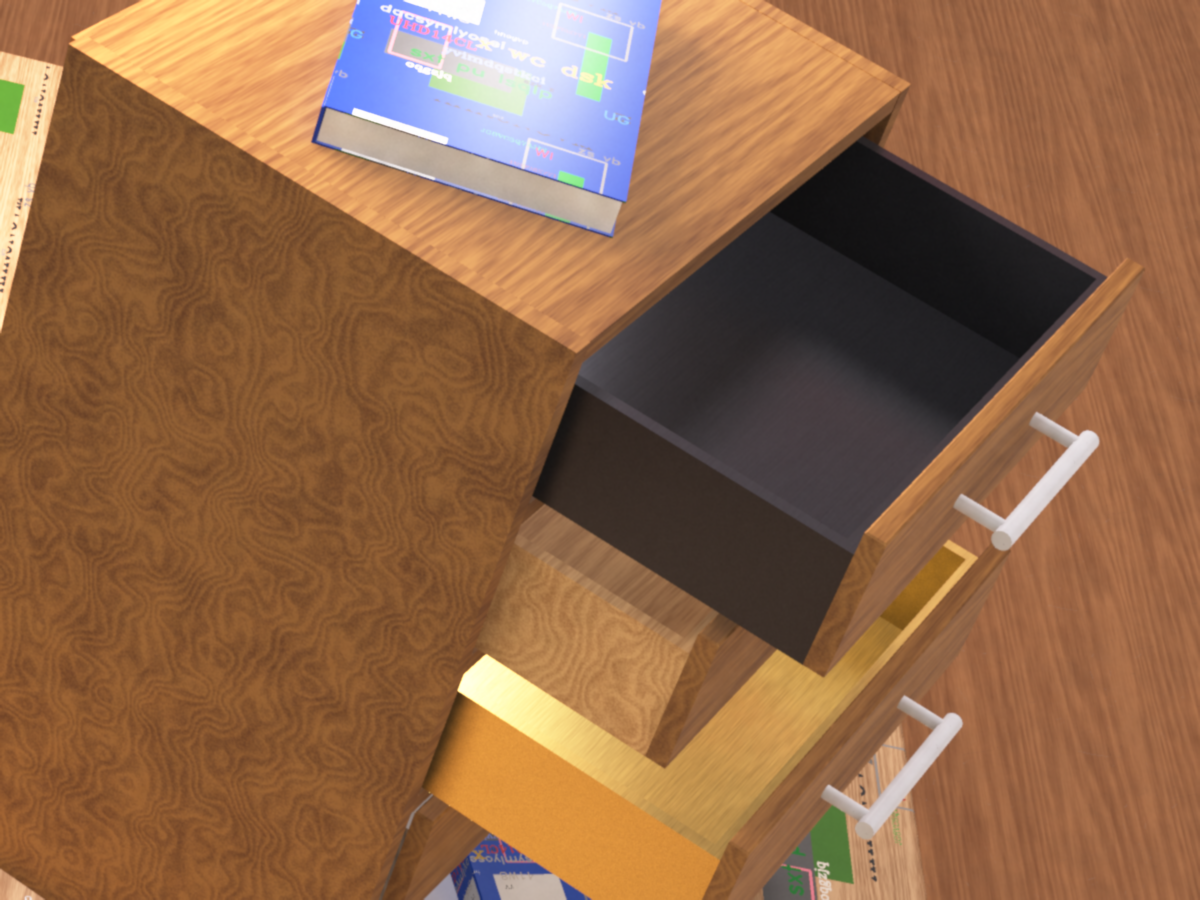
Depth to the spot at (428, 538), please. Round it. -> 1.6 m
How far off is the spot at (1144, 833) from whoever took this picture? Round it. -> 3.6 m
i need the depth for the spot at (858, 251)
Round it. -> 1.8 m
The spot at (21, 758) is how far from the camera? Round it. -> 1.8 m
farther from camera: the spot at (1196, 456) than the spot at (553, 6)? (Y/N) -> Y
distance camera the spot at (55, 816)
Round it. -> 1.8 m
